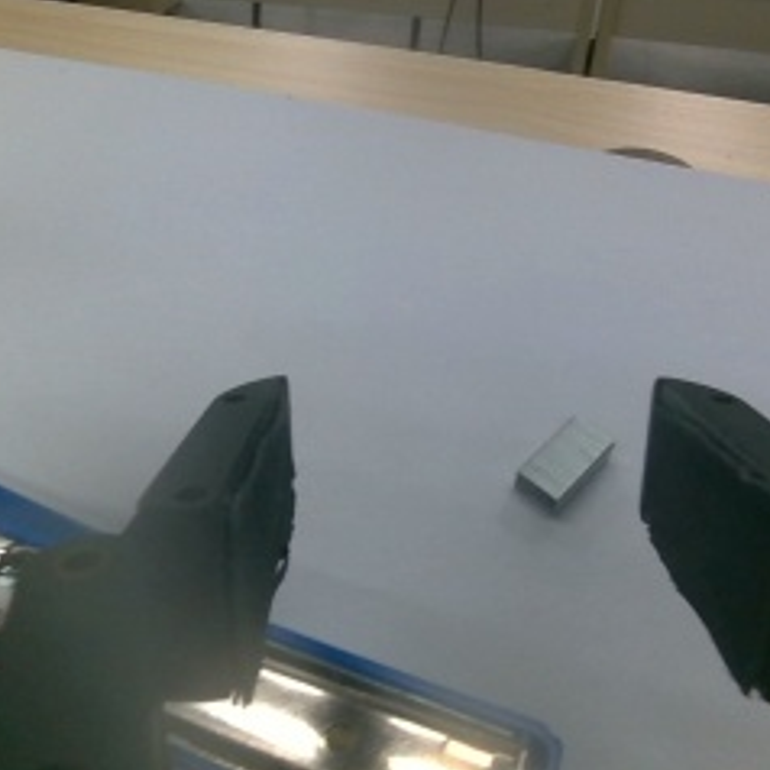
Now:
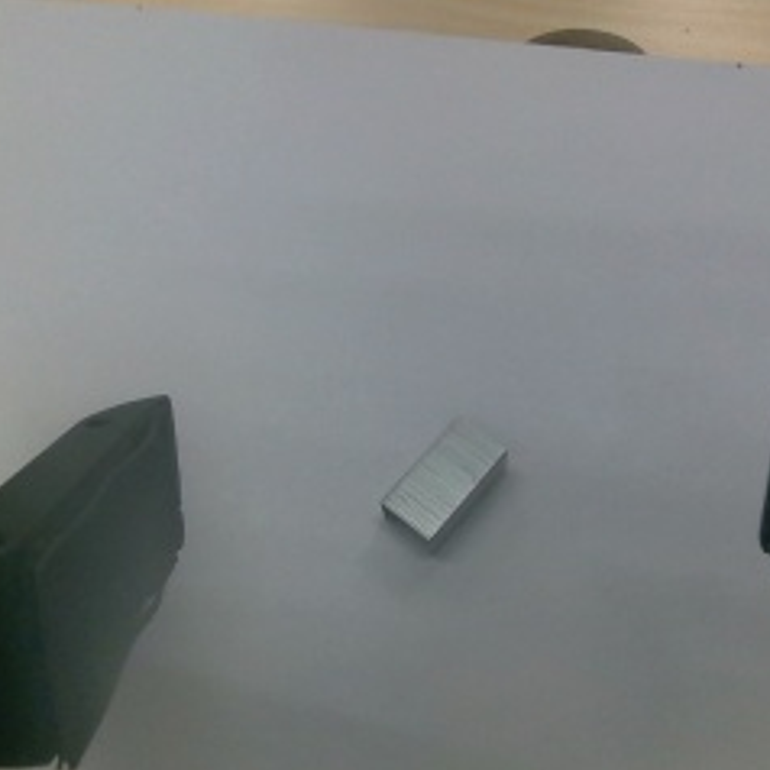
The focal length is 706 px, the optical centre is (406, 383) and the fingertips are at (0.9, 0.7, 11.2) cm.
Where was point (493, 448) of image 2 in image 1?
[603, 439]
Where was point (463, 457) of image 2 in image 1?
[580, 444]
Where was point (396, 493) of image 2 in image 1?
[529, 463]
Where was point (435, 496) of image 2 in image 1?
[560, 469]
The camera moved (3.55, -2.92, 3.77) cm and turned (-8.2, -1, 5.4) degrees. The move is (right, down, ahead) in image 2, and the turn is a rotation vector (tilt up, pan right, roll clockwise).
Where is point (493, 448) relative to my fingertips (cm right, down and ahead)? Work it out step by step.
In image 1: (603, 439)
Lens distortion: small
Corrected for the turn = (603, 439) rotated by (8.2, 1, -5.4) degrees = (616, 318)
Shift in y = 318 − 448 = -130 px
Pixels from centre = 318 − 383 = -65 px
Depth = (focal length × move down − pixels from centre × move ahead) ÷ shift = (706 × (-2.92) − (-65) × 3.77) ÷ (-130) = (-2061.52 − (-245.05)) ÷ (-130) = -1816.47 ÷ (-130) = 14.0 cm
Right of the camera = (x − centre x) × depth ÷ focal length = (493 − 406) × 14.0 ÷ 706 = 1.7 cm
Down from the camera = (y − centre y) × depth ÷ focal length = (448 − 383) × 14.0 ÷ 706 = 1.3 cm
Offset = (right, down, depth) − fingertips = (1.7, 1.3, 14.0) − (0.9, 0.7, 11.2) = (0.8, 0.6, 2.8) cm
If I closed now, would that point be between the fingertips? no
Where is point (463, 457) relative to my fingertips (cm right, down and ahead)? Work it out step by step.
In image 1: (580, 444)
Lens distortion: small
Corrected for the turn = (580, 444) rotated by (8.2, 1, -5.4) degrees = (593, 326)
Shift in y = 326 − 457 = -131 px
Pixels from centre = 326 − 383 = -57 px
Depth = (focal length × move down − pixels from centre × move ahead) ÷ shift = (706 × (-2.92) − (-57) × 3.77) ÷ (-131) = (-2061.52 − (-214.89)) ÷ (-131) = -1846.63 ÷ (-131) = 14.1 cm
Right of the camera = (x − centre x) × depth ÷ focal length = (463 − 406) × 14.1 ÷ 706 = 1.1 cm
Down from the camera = (y − centre y) × depth ÷ focal length = (457 − 383) × 14.1 ÷ 706 = 1.5 cm
Offset = (right, down, depth) − fingertips = (1.1, 1.5, 14.1) − (0.9, 0.7, 11.2) = (0.2, 0.8, 2.9) cm
If I closed now, would that point be between the fingertips? no
